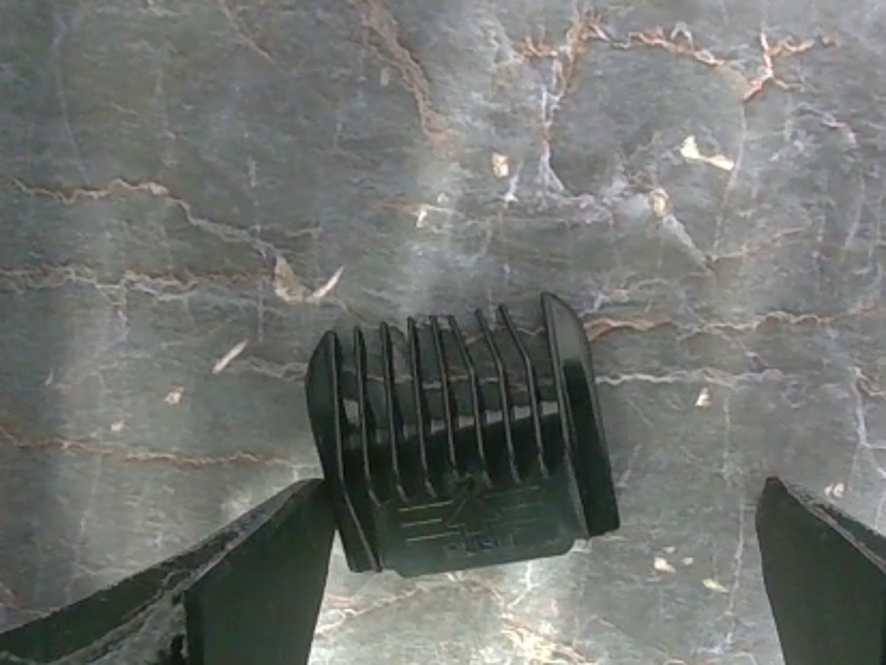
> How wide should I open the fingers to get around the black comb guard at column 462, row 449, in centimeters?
Measured across, the black comb guard at column 462, row 449 comes to 4.6 cm.
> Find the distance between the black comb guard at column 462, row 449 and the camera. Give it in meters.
The black comb guard at column 462, row 449 lies at roughly 0.135 m from the camera.
